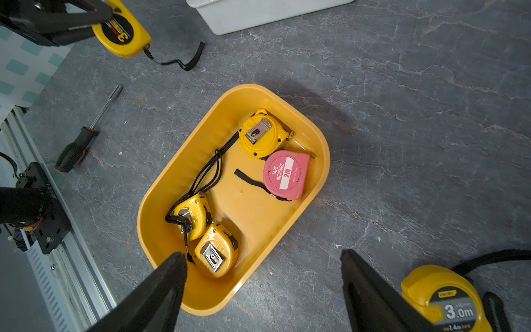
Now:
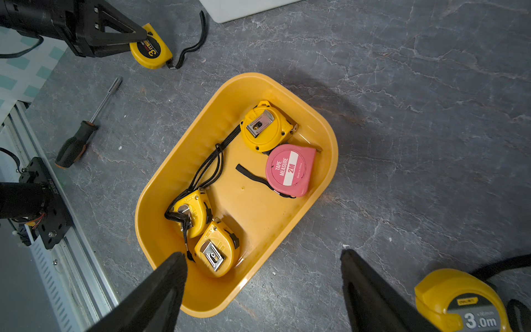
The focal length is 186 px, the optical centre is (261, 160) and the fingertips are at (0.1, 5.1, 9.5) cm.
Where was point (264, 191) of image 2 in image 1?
[262, 194]
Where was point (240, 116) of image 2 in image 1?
[238, 124]
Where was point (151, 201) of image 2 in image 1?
[152, 205]
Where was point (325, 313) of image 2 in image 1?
[320, 311]
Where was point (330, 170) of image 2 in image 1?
[323, 174]
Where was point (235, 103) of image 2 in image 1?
[234, 111]
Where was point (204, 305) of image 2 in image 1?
[204, 304]
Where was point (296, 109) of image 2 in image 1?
[291, 118]
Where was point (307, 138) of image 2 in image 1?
[302, 144]
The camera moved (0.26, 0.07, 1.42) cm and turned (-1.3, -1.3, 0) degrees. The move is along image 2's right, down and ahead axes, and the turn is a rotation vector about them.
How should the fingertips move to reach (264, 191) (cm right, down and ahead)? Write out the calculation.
In image 1: (262, 194)
Lens distortion: small
Corrected for the turn = (262, 194) rotated by (1.3, 1.3, 0) degrees = (266, 190)
Shift in x = 266 - 264 = 2 px, too small to triangulate
Depth by eye ≈ 25.6 cm
Right of the camera ≈ 0.4 cm
Down from the camera ≈ 3.9 cm
From the fingertips = (right, down, depth) - fingertips = (0.4, 3.9, 25.6) - (0.1, 5.1, 9.5) = (0.3, -1.2, 16.1) cm
Between the fingers? no
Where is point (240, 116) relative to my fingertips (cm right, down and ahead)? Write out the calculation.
In image 1: (238, 124)
Lens distortion: small
Corrected for the turn = (238, 124) rotated by (1.3, 1.3, 0) degrees = (242, 120)
Shift in y = 120 - 116 = 4 px, too small to triangulate
Depth by eye ≈ 27.7 cm
Right of the camera ≈ -3.1 cm
Down from the camera ≈ -6.1 cm
From the fingertips = (right, down, depth) - fingertips = (-3.1, -6.1, 27.7) - (0.1, 5.1, 9.5) = (-3.2, -11.2, 18.2) cm
Between the fingers? no
